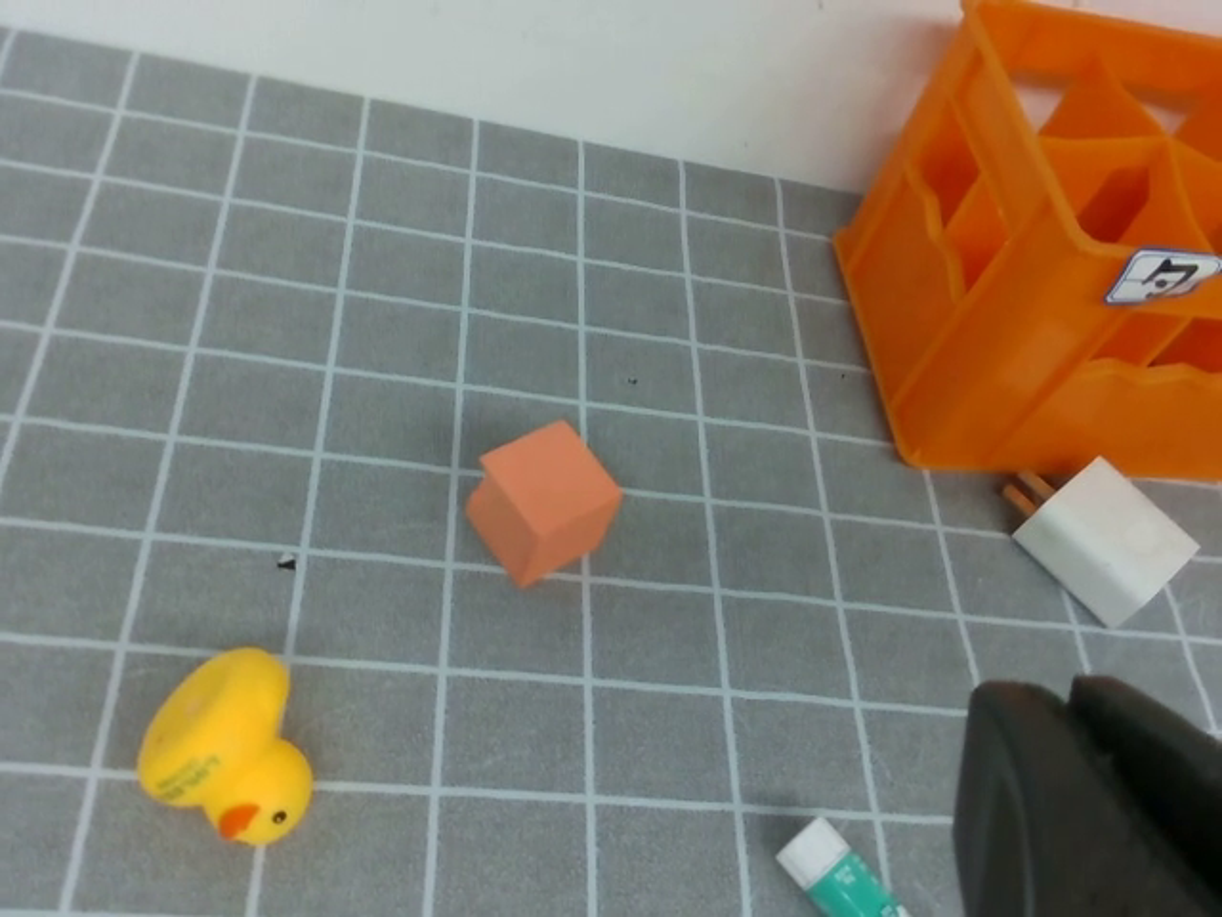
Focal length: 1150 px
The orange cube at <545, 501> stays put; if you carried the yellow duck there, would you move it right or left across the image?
Right.

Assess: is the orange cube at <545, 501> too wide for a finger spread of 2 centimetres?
Yes.

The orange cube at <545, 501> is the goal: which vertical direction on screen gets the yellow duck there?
Up.

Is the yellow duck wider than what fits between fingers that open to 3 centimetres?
Yes.

